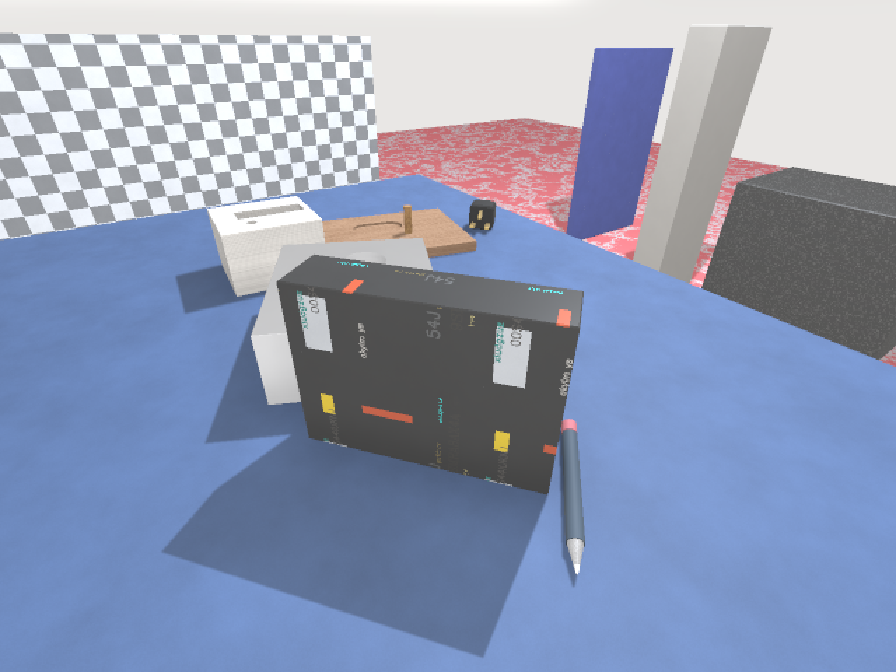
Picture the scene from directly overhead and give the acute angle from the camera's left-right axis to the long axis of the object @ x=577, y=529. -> 80°
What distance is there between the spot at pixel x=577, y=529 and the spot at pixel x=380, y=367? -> 5.9 in
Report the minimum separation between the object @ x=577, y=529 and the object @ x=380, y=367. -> 0.2 in
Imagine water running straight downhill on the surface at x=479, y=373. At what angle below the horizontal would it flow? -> 90°
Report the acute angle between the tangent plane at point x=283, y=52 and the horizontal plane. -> 90°
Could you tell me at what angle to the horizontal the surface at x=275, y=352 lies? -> 90°
